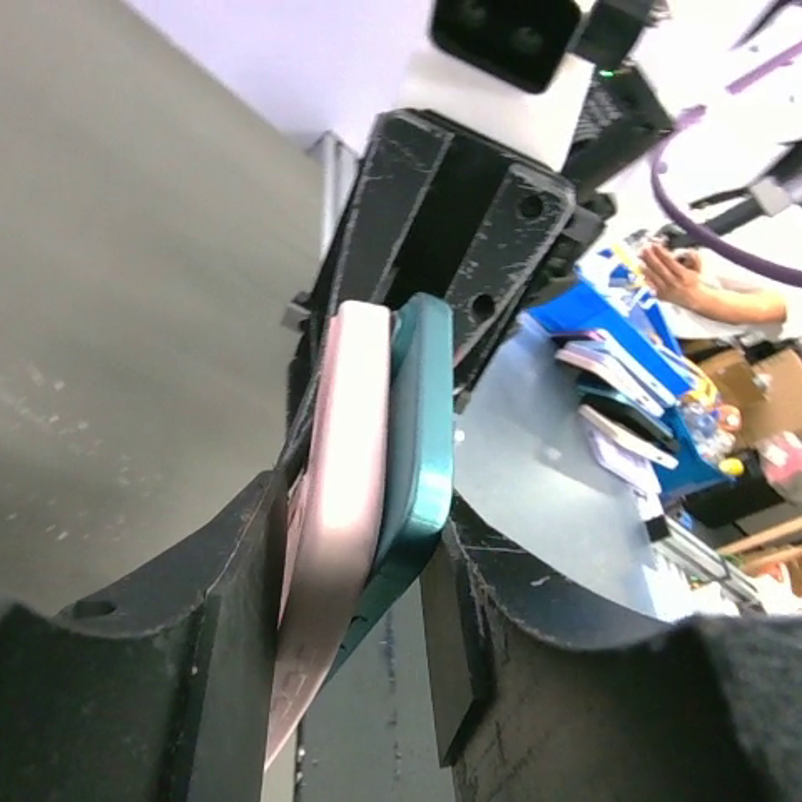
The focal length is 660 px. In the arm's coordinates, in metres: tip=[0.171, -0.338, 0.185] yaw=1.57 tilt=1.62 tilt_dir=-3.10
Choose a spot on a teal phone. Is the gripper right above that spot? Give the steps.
Teal phone: at (421, 458)
Spot straight below the gripper: (48, 690)
Offset right in the image ~ -0.012 m (measured parallel to the ground, though from here the point appears right of the landing spot)
Offset up in the image ~ -0.019 m (measured parallel to the ground, though from here the point appears above the landing spot)
Image right, in the arm's axes = (cos(yaw), sin(yaw)) = (cos(1.57), sin(1.57)) = (0.001, 1.000)
Image up, in the arm's axes = (-sin(yaw), cos(yaw)) = (-1.000, 0.001)
Move = offset right * image right + offset up * image up = -0.012 * (0.001, 1.000) + (-0.019) * (-1.000, 0.001) = (0.019, -0.012) m
Goal = tip + move = (0.171, -0.338) + (0.019, -0.012) = (0.190, -0.350) m
Length of the move = sqrt(0.019**2 + (-0.012)**2) = 0.022 m
Lined up (within 0.02 m)? 0.022 >= 0.02, so no
